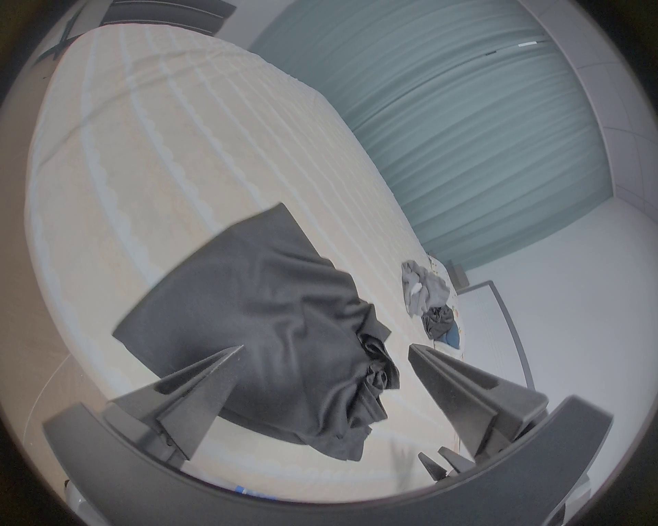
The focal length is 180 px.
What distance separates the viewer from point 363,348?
0.250 metres

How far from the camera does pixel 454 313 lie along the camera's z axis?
33.15 inches

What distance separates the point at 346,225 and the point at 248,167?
0.756 feet

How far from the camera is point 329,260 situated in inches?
10.28

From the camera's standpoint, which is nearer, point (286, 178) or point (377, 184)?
point (286, 178)

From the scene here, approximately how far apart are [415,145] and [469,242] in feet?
3.285

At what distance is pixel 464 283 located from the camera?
54.65 inches

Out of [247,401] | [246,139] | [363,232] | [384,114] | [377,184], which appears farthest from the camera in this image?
[384,114]

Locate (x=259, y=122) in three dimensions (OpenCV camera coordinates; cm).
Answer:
(-13.6, -27.9, 27.8)

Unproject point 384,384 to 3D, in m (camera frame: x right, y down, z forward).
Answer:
(0.084, 0.183, 0.229)

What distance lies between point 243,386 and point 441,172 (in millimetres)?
1690

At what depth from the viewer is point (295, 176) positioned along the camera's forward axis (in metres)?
0.301

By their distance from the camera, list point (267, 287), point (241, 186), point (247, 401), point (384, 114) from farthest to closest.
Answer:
point (384, 114), point (241, 186), point (267, 287), point (247, 401)

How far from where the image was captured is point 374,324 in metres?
0.268

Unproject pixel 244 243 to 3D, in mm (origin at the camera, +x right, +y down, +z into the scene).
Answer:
(-85, -20, 168)

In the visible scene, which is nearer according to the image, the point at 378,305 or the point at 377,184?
the point at 378,305

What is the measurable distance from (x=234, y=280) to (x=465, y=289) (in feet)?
5.864

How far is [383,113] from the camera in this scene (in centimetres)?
111.6

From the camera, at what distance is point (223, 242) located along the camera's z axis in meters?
0.151

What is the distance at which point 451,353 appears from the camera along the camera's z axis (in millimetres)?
552

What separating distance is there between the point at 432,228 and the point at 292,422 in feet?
5.666

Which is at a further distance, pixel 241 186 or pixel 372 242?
pixel 372 242

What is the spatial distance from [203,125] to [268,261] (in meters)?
0.225
